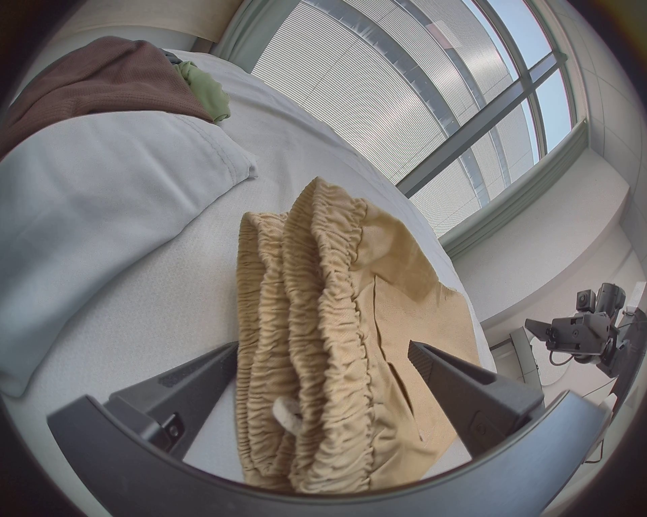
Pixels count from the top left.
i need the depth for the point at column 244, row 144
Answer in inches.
Its depth is about 7.1 in.
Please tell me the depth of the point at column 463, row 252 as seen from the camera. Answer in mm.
The depth is 1609 mm.
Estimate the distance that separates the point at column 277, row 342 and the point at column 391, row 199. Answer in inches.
They're about 25.6 in apart.
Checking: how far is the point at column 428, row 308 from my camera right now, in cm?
Looks like 22.9 cm.
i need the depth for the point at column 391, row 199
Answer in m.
About 0.599 m from the camera.
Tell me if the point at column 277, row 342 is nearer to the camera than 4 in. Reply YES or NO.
YES
